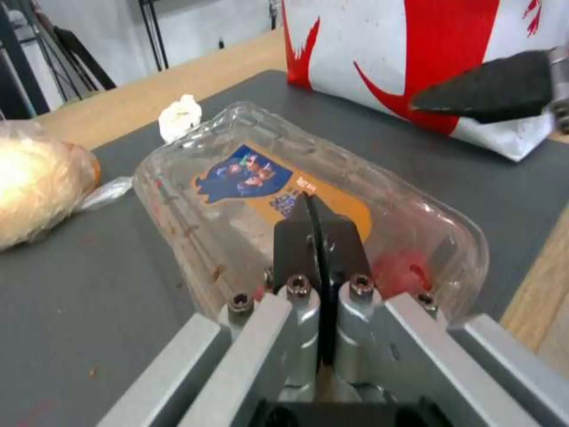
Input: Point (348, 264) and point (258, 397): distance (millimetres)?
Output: 52 millimeters
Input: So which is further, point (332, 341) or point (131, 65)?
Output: point (131, 65)
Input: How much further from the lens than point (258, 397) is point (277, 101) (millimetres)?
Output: 294 millimeters
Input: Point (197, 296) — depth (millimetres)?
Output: 167 millimeters
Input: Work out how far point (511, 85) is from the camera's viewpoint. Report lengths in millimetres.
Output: 135 millimeters
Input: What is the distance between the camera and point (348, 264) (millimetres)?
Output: 107 millimeters
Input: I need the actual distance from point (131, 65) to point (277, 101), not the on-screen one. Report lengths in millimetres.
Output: 2910 millimeters
